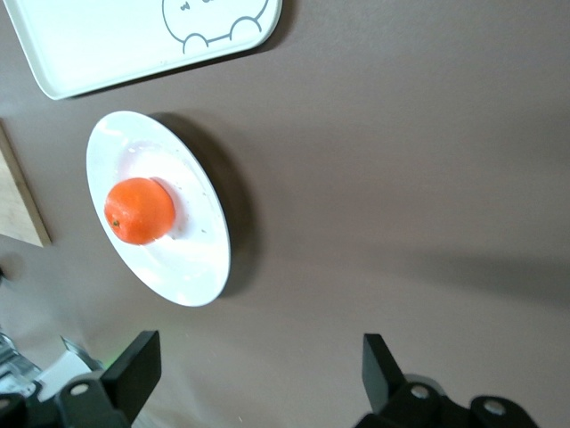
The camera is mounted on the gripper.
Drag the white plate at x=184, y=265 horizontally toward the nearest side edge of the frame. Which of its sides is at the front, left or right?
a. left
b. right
a.
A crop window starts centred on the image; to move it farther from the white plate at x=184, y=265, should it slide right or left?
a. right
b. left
a.
